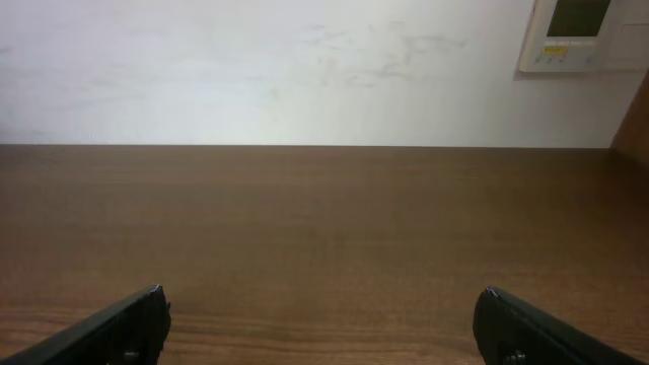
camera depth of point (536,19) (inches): 21
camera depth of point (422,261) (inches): 14
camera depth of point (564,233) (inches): 16
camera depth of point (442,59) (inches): 22
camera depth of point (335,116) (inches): 24
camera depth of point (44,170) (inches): 22
